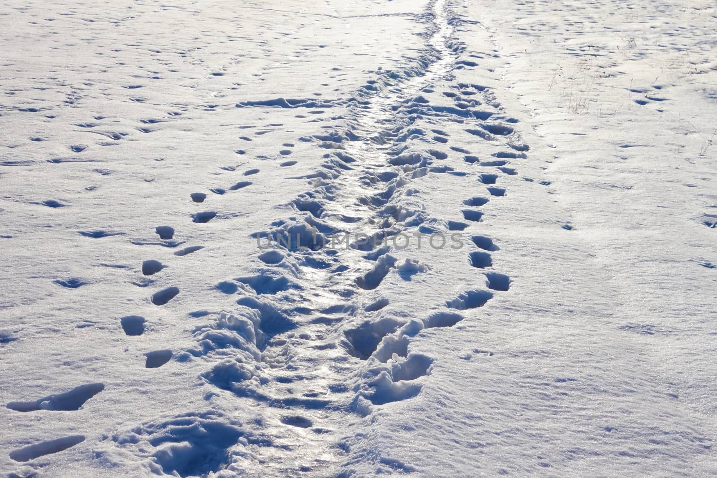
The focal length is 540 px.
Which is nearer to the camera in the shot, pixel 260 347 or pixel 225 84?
pixel 260 347

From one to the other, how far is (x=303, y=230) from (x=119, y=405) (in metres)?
2.30

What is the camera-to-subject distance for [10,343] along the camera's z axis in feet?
10.9

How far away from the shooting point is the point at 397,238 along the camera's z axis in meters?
4.78

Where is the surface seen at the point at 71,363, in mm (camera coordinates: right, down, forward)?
(-1696, 732, 3166)

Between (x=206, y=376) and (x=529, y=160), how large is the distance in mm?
5063

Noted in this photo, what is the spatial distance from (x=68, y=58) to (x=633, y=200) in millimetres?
10233

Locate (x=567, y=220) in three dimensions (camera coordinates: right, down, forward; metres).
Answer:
(2.07, -0.18, 5.31)

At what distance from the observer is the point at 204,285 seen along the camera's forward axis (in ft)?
13.1

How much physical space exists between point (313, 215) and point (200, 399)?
2.55 m

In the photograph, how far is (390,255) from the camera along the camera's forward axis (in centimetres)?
444

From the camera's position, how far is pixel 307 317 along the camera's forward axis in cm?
385

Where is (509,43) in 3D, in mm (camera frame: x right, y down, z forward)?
(4004, -5200, 14250)

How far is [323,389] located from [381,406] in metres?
0.42

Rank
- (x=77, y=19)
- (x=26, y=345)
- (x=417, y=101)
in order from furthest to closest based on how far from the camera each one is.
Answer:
(x=77, y=19), (x=417, y=101), (x=26, y=345)

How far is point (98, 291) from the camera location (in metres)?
3.88

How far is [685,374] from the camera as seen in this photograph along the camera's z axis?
3.28 m

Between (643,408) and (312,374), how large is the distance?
1.91 m

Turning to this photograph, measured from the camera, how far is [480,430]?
2.81 meters

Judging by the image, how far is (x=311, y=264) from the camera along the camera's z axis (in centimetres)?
451

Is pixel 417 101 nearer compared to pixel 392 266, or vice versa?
pixel 392 266

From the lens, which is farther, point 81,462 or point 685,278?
point 685,278

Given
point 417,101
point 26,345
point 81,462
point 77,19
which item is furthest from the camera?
point 77,19
